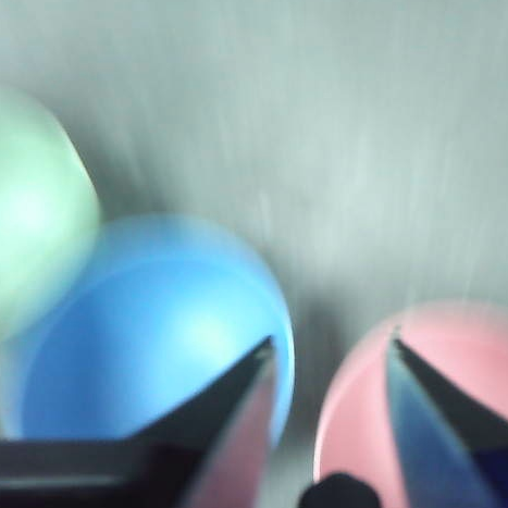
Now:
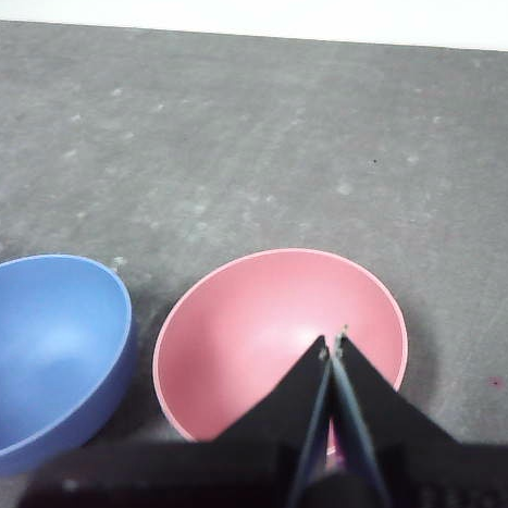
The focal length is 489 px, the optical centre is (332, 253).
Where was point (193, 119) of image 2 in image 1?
[366, 10]
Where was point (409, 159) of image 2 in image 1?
out of view
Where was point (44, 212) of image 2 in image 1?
[182, 115]
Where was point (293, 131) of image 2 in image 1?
[491, 61]
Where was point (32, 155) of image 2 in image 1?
[171, 21]
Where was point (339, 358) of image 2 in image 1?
on the gripper
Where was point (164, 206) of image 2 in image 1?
[320, 143]
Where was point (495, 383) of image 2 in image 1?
out of view
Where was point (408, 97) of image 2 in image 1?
out of view
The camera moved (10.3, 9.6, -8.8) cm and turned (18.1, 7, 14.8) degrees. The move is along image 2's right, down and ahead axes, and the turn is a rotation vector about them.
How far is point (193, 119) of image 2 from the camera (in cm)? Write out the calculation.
Match in image 1: (366, 10)
Lens distortion: small
Corrected for the turn = (366, 10) rotated by (-18.1, -7, -14.8) degrees = (267, 186)
Parallax in x = 267 - 193 = 74 px
Pixels from centre = 267 - 332 = -65 px
Depth = (focal length × move right - pixels from centre × move ahead) / parallax = (489 × 10.3 - (-65) × (-8.8)) / 74 = (5036.7 - 572) / 74 = 4464.7 / 74 = 60.3 cm
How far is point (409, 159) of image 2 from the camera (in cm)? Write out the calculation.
Match in image 1: out of view, so can't triangulate
Depth ≈ 53.4 cm
